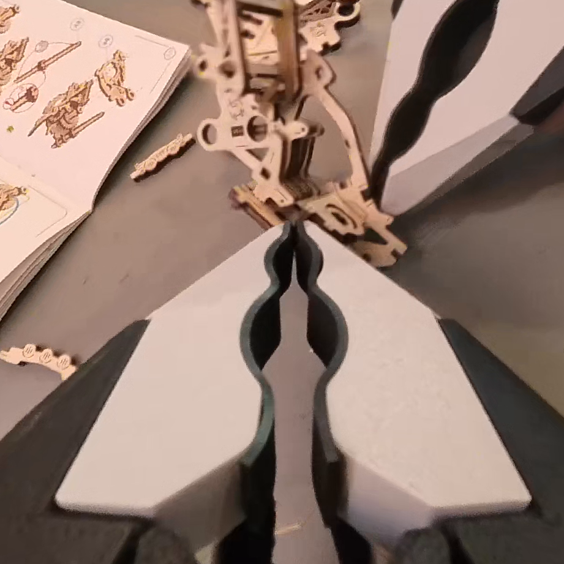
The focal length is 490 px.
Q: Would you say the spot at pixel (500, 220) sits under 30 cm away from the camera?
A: yep
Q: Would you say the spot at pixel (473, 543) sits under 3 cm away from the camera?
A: nope
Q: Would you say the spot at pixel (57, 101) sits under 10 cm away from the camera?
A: nope
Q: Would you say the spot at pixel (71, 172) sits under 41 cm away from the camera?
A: yep
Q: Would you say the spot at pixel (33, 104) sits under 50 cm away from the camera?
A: yep
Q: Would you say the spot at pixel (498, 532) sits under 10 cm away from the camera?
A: yep
